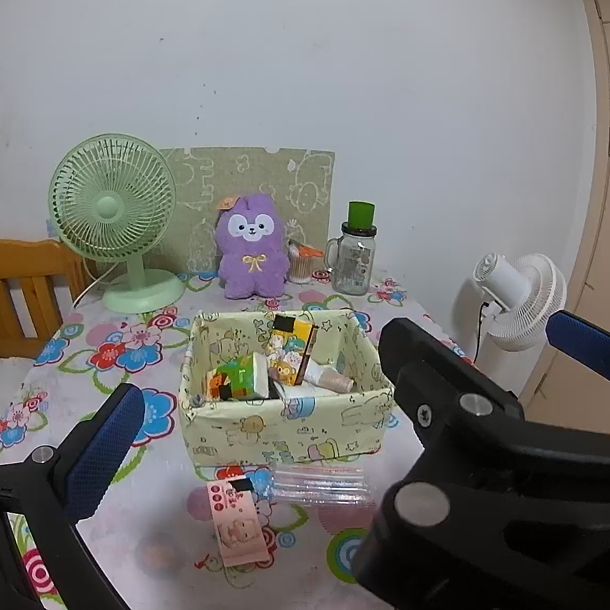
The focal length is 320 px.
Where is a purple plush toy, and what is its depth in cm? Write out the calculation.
Position in the image: (254, 253)
Edges: (219, 250), (284, 244)
Apparent size = √((284 − 219)² + (250 − 244)²) = 65 px
True size ≈ 12.9 cm
Depth = focal length × true size ÷ apparent size = 320 × 12.9 ÷ 65 = 63.5 cm
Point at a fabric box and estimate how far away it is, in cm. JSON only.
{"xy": [284, 431], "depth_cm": 26.8}
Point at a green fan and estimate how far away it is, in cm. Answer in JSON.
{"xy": [113, 211], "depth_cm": 43.3}
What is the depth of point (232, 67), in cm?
54.6
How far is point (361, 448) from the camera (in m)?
0.301
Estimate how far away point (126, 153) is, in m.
0.414
